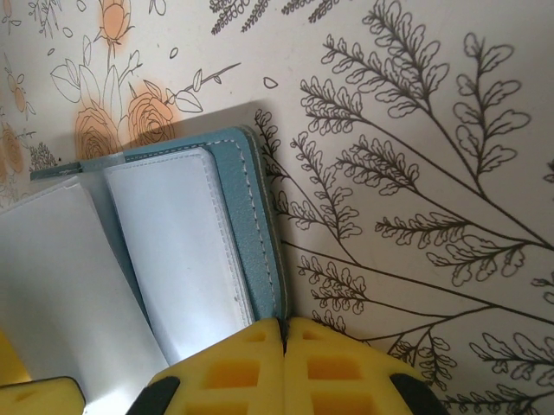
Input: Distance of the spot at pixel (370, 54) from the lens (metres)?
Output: roughly 0.064 metres
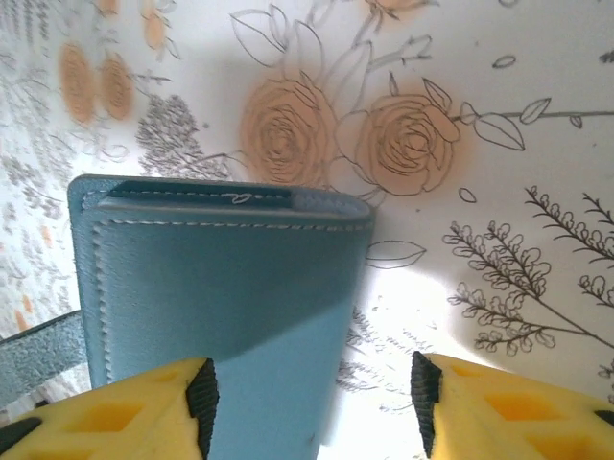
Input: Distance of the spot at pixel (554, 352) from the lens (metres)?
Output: roughly 0.087 metres
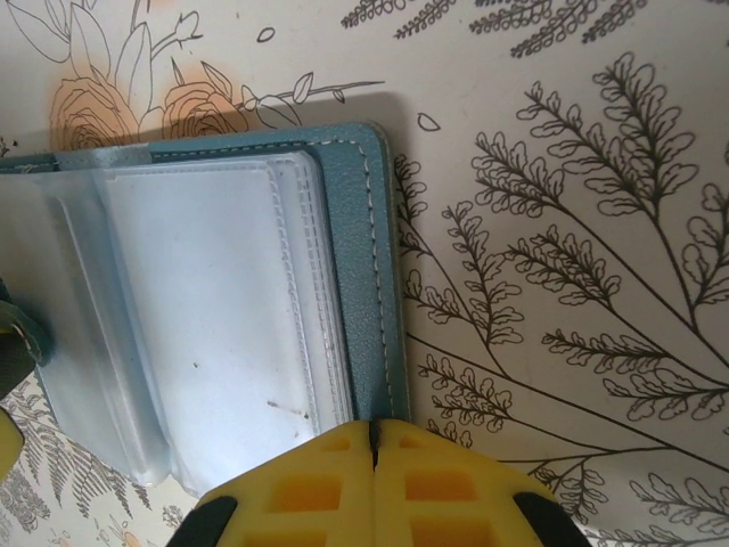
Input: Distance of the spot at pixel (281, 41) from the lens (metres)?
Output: roughly 0.081 metres
